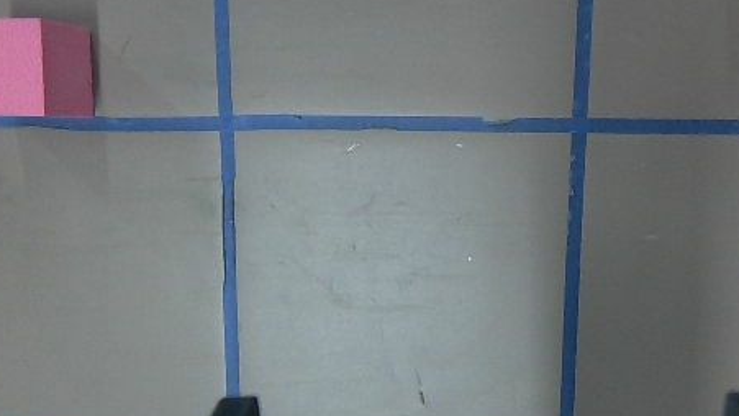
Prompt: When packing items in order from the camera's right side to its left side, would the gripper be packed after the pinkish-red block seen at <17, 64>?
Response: No

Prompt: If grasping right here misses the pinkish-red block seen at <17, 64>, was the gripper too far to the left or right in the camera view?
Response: Right

